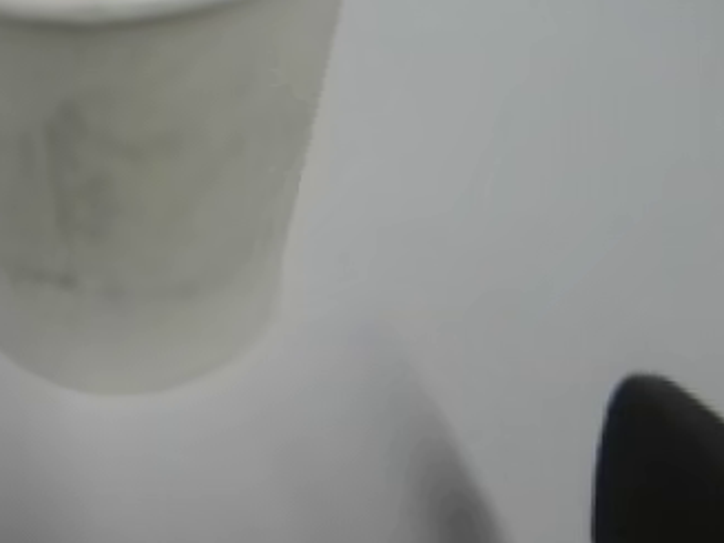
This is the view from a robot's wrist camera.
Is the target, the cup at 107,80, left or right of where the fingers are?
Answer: left
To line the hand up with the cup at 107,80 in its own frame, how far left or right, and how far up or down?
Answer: 16mm left, then 37mm up
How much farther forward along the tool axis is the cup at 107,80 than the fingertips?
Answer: ~6mm
